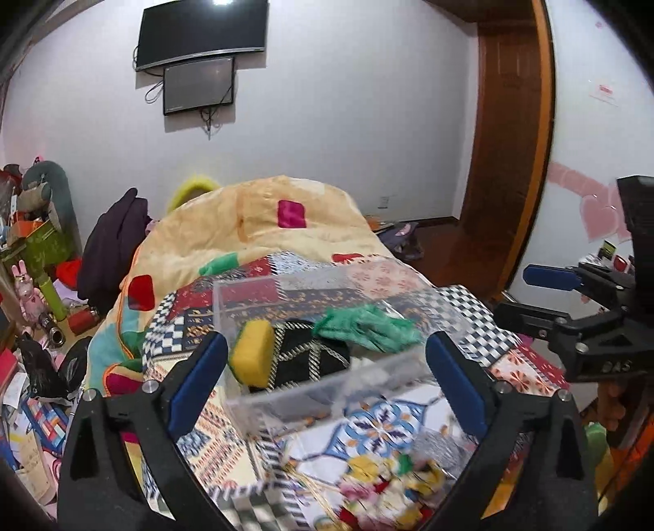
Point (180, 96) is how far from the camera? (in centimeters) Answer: 91.4
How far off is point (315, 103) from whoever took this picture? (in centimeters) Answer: 128.4
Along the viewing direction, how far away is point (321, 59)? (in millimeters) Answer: 1130
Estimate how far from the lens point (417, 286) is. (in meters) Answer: 0.319
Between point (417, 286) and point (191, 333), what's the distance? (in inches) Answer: 12.3
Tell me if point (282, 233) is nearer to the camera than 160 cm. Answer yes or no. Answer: Yes.
